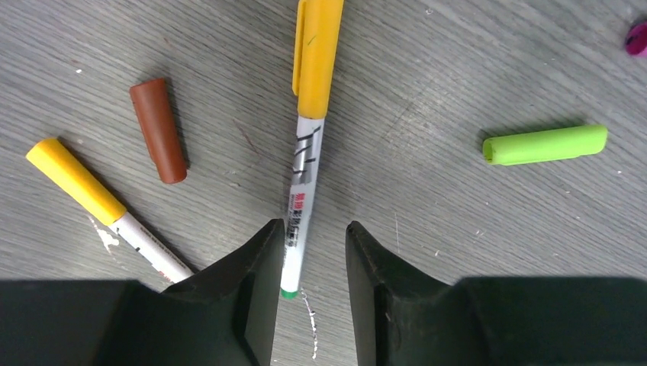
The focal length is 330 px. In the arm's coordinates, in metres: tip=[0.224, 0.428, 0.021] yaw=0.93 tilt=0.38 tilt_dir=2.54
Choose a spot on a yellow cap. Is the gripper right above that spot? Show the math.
Yellow cap: pixel (50, 156)
Spot straight below the gripper: (312, 227)
Error right in the picture ~ -0.104 m
Error up in the picture ~ 0.036 m
Picture right, in the arm's axes = (cos(yaw), sin(yaw)) = (cos(0.93), sin(0.93)) = (0.598, 0.802)
Picture up, in the arm's axes = (-sin(yaw), cos(yaw)) = (-0.802, 0.598)
Move = error right * picture right + error up * picture up = -0.104 * (0.598, 0.802) + 0.036 * (-0.802, 0.598) = (-0.091, -0.062) m
Goal = tip + move = (0.224, 0.428) + (-0.091, -0.062) = (0.133, 0.366) m
Length of the move = sqrt((-0.091)**2 + (-0.062)**2) = 0.110 m
Lined up (within 0.02 m)? 0.110 >= 0.02, so no
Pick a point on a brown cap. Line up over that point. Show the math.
Brown cap: pixel (149, 95)
Spot straight below the gripper: (312, 227)
Error right in the picture ~ -0.058 m
Error up in the picture ~ 0.061 m
Picture right, in the arm's axes = (cos(yaw), sin(yaw)) = (cos(0.93), sin(0.93)) = (0.598, 0.802)
Picture up, in the arm's axes = (-sin(yaw), cos(yaw)) = (-0.802, 0.598)
Move = error right * picture right + error up * picture up = -0.058 * (0.598, 0.802) + 0.061 * (-0.802, 0.598) = (-0.084, -0.010) m
Goal = tip + move = (0.224, 0.428) + (-0.084, -0.010) = (0.140, 0.418) m
Length of the move = sqrt((-0.084)**2 + (-0.010)**2) = 0.085 m
Already lined up (within 0.02 m)? 0.085 >= 0.02, so no
